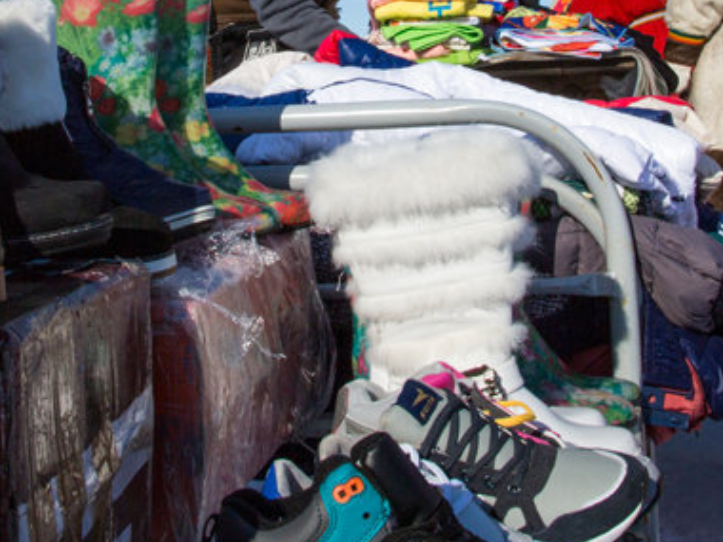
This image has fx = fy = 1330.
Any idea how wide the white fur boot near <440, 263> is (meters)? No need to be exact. Around 0.21 meters
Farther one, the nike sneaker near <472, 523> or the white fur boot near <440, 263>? The white fur boot
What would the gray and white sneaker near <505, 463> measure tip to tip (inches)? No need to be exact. Around 11 inches
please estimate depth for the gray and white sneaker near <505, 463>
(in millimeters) Around 1106 millimeters
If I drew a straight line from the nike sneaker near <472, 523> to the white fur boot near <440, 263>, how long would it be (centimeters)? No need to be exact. Around 30 centimeters
